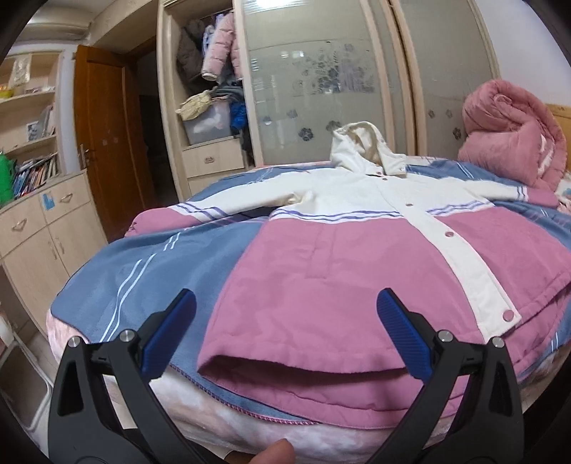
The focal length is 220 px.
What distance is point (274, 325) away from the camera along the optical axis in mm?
158

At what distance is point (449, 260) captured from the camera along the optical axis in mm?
210

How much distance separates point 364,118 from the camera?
3.486 ft

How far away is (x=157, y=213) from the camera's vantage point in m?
0.450

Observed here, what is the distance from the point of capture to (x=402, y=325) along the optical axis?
7.9 centimetres

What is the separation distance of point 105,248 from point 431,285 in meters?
0.555

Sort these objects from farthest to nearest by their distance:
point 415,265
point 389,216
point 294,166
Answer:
point 294,166 > point 389,216 > point 415,265

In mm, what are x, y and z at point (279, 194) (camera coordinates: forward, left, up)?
(433, 11, 65)

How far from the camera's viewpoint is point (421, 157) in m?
1.022

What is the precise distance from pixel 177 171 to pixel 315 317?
1.416 metres

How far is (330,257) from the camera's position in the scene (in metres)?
0.244

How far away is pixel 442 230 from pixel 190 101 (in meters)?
1.480

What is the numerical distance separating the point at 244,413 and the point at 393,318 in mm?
138

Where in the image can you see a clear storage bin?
(207,125)

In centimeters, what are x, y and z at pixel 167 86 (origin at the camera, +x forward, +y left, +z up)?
(108.7, 78.5, 93.8)

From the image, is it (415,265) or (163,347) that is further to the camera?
(415,265)

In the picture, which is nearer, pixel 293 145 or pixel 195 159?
pixel 293 145

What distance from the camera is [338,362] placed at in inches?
5.09
